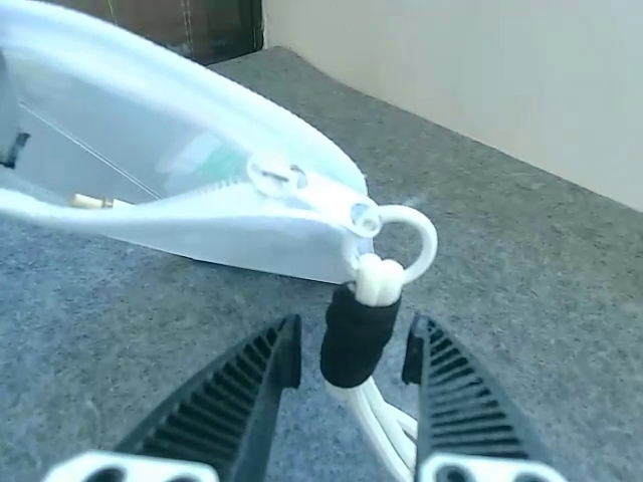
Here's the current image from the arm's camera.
Out of point (139, 371) and point (460, 364), which one is the farther away?
Point (139, 371) is farther.
Distance of point (133, 306) relative to point (444, 309)?
Close to 7.5 inches.
I wonder if point (444, 309) is further away from the camera than point (196, 51). Return a boolean.
False
Point (561, 369) — depth?
It's about 9.9 inches away.
what depth is point (627, 416) at
Roughly 9.1 inches.
Distance of point (139, 371) relative to point (196, 51)?
About 20.2 inches.
